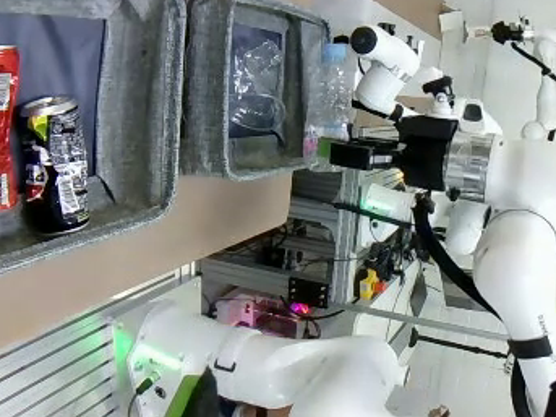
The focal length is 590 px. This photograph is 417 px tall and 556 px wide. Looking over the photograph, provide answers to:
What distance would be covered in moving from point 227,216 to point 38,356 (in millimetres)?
330

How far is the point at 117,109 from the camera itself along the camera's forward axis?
1.886 feet

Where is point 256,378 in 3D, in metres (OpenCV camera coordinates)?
(-0.034, 0.245, 0.831)

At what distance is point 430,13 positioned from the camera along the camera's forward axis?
8.058ft

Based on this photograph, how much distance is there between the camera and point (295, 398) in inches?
32.41

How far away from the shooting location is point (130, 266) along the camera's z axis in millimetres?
656

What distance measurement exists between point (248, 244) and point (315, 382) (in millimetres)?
1591

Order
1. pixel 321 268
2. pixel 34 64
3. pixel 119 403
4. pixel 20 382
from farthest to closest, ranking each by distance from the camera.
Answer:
pixel 321 268
pixel 119 403
pixel 20 382
pixel 34 64

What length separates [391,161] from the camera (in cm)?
70.2

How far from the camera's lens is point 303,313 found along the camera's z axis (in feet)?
7.815

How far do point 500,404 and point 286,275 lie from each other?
2350 millimetres

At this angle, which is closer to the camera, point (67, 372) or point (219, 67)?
point (219, 67)

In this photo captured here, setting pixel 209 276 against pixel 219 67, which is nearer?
pixel 219 67

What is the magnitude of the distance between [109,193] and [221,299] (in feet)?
6.824

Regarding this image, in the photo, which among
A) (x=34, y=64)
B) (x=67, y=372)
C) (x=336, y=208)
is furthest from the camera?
(x=336, y=208)

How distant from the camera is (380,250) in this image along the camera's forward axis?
208.2 cm

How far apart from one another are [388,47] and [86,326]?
0.949 meters

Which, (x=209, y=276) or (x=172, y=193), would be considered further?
(x=209, y=276)

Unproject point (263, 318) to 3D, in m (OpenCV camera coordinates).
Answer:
(-0.072, 0.505, 2.688)

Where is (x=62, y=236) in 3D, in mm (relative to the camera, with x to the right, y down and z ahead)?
(-186, 22, 485)

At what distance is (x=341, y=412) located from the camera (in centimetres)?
73.7

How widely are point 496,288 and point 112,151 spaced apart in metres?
0.429

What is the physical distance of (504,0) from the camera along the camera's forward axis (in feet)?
10.558
